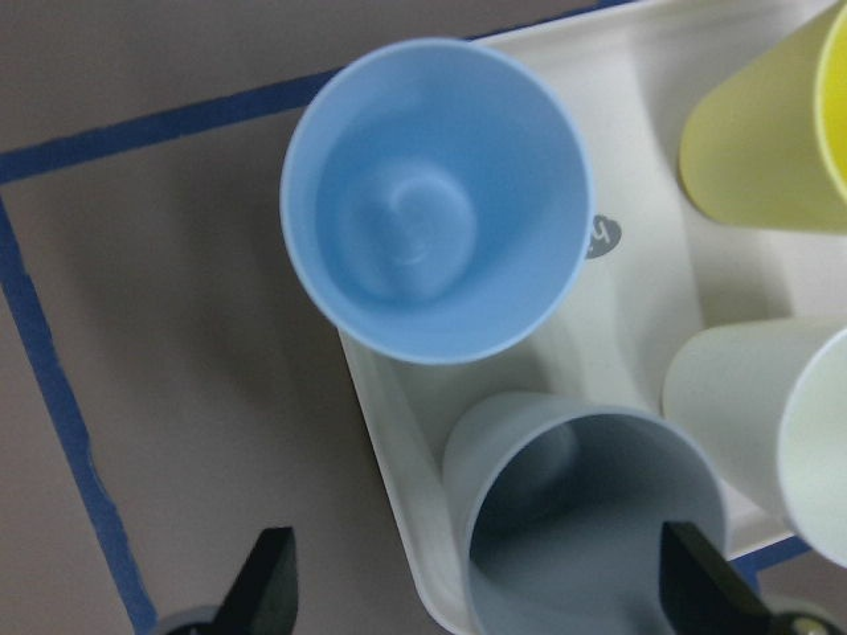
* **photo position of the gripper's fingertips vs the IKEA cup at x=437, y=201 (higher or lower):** lower
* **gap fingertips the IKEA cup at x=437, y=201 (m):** 0.122
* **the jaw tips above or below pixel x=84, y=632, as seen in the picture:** above
